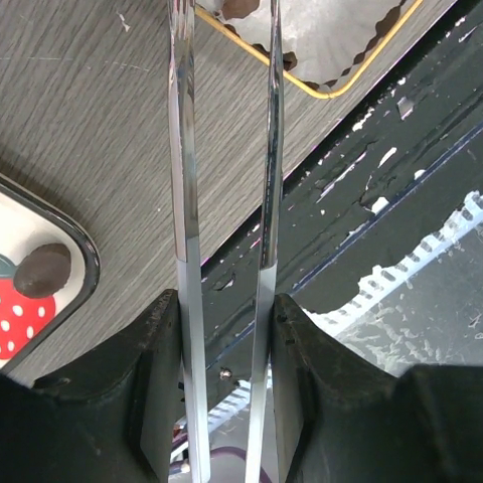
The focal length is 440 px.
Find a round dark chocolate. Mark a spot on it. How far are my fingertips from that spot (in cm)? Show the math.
Where the fingertips would meet: pixel (222, 296), depth ≈ 14.9 cm
Round dark chocolate: pixel (42, 276), depth ≈ 24.0 cm
Forward = object depth − fingertip depth = 24.0 − 14.9 = 9.1 cm
Right of the fingertips ≈ -10.1 cm
Down from the fingertips ≈ 0.0 cm
Distance = √(forward² + right² + down²) = √(9.1² + (-10.1)² + 0.0²) = 13.6 cm
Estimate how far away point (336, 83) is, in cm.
17.5
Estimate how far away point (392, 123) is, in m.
0.239
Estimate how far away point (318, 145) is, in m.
0.244
